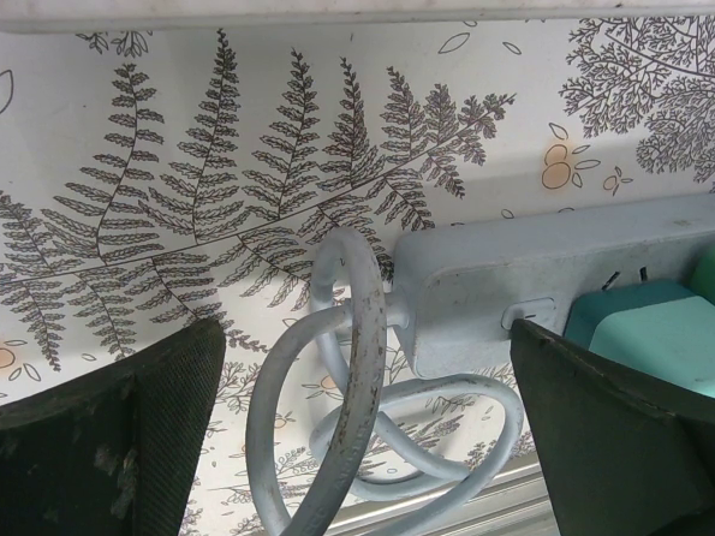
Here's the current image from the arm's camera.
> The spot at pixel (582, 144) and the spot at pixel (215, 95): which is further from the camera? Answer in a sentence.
Comparing how far the spot at pixel (582, 144) and the spot at pixel (215, 95) are from the camera, the farther is the spot at pixel (582, 144).
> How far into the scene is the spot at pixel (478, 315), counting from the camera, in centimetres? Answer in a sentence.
The spot at pixel (478, 315) is at a depth of 14.3 centimetres.
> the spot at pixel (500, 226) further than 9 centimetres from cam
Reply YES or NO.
YES
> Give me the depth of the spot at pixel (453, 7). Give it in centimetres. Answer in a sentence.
The spot at pixel (453, 7) has a depth from the camera of 9.2 centimetres.
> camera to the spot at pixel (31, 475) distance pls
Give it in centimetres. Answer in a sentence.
The distance from the camera to the spot at pixel (31, 475) comes out to 6.4 centimetres.
